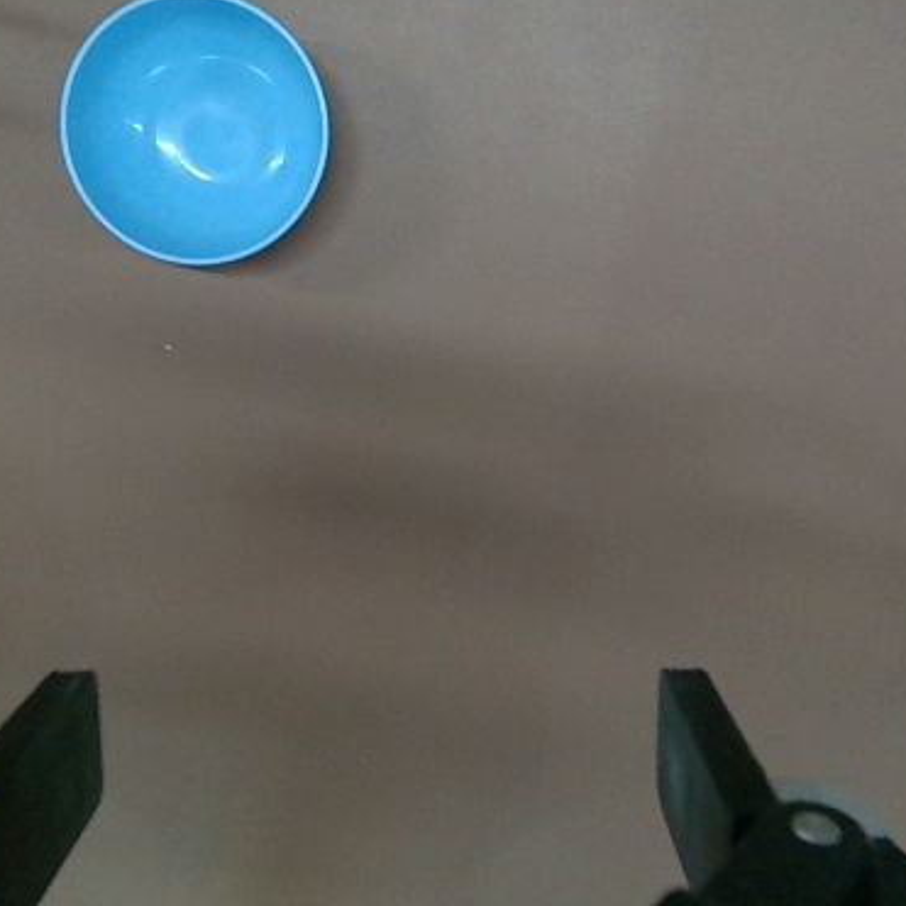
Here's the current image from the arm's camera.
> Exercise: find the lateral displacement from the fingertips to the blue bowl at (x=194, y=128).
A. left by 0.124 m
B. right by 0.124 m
A.
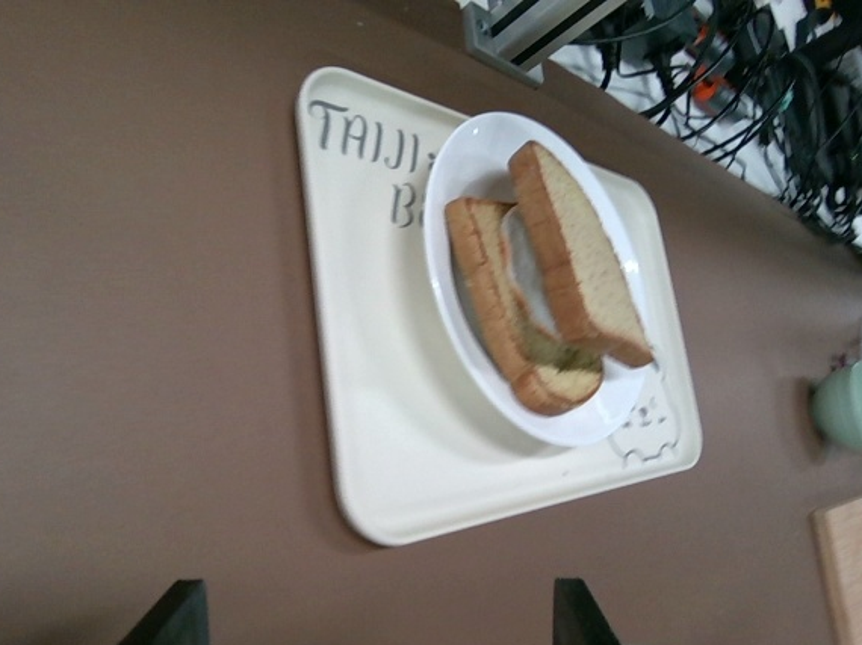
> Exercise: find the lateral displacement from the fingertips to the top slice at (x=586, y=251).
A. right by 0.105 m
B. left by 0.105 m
A.
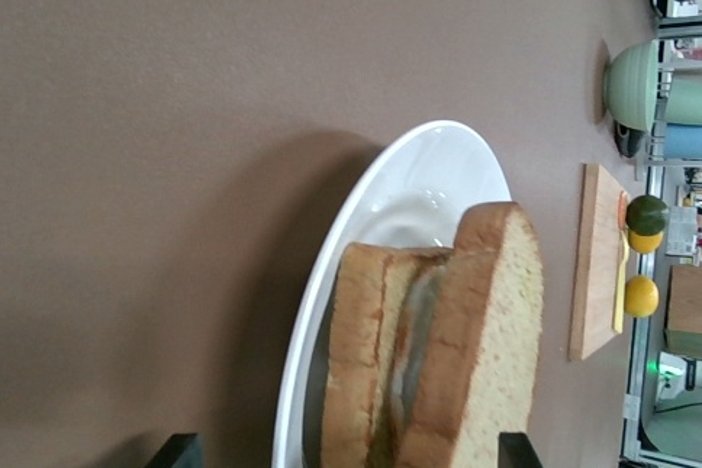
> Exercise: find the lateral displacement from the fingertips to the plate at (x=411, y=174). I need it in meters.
Right by 0.020 m.
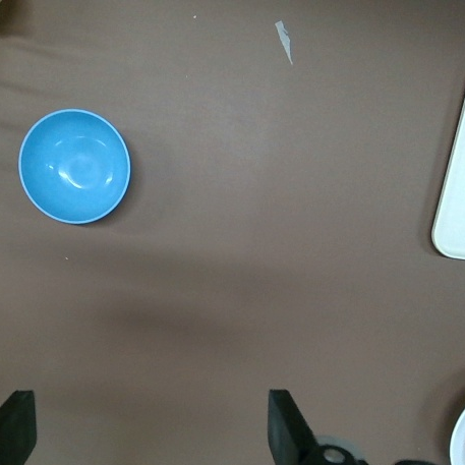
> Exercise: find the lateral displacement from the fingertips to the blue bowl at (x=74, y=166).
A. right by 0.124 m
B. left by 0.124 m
B.
